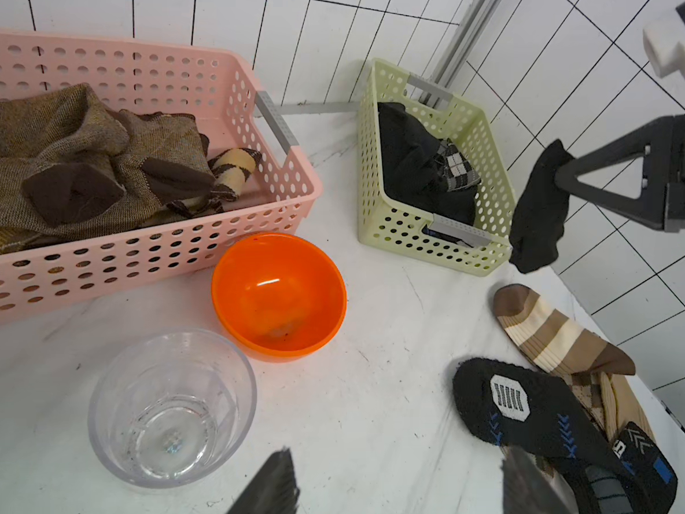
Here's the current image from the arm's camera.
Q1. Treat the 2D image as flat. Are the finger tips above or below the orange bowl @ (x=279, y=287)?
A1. below

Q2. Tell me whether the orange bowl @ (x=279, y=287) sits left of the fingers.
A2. yes

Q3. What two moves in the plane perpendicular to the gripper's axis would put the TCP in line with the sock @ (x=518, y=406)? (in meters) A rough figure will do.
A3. right by 0.15 m, down by 0.25 m

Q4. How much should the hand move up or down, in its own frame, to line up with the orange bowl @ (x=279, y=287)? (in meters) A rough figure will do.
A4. down by 0.11 m

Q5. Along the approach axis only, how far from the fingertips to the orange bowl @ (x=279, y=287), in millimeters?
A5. around 247 mm

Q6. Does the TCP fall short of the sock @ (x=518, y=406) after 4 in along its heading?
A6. yes

